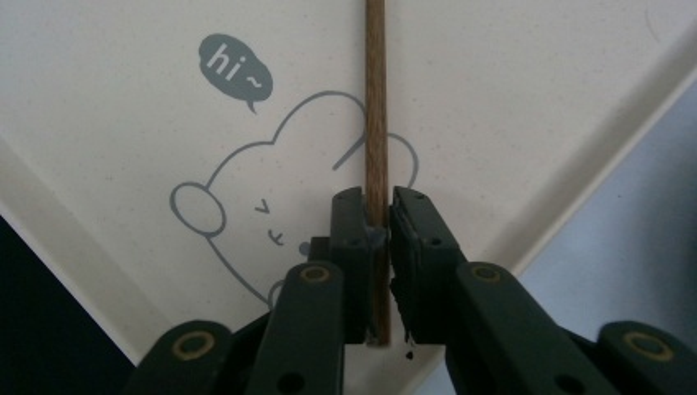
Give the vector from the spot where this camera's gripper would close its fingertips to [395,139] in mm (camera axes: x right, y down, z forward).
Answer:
(8, -27, 13)

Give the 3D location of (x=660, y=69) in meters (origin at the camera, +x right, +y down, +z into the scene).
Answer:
(0.108, -0.044, 0.123)

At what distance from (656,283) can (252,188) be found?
5.52 inches

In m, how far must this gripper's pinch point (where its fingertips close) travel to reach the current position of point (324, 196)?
0.021

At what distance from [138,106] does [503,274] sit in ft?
0.430

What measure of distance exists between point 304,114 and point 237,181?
0.034 metres

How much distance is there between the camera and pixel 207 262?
0.122 metres

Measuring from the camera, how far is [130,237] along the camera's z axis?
0.123m

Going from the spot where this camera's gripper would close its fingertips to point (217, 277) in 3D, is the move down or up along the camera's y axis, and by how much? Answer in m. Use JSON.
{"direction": "down", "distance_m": 0.021}

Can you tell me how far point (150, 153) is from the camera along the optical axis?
4.99 inches

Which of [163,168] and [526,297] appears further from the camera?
[163,168]

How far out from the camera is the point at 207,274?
12.1 cm

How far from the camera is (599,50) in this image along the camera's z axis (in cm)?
12.6

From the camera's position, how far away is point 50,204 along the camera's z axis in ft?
0.403

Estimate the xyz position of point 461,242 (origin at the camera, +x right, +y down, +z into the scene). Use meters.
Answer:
(0.038, 0.015, 0.120)

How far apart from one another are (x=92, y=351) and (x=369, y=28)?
0.149 metres

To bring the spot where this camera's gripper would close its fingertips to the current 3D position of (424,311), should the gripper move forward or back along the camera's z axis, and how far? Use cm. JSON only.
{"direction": "back", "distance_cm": 3.6}

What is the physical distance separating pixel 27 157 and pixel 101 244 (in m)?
0.043

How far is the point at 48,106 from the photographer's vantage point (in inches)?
5.11

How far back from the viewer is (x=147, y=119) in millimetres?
128

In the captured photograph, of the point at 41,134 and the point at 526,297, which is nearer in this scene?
the point at 526,297

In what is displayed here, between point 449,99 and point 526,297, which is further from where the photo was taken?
point 449,99

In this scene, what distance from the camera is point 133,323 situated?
0.367 ft

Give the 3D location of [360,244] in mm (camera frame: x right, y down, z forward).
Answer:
(3, 10, 77)

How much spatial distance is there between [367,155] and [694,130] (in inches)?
4.51
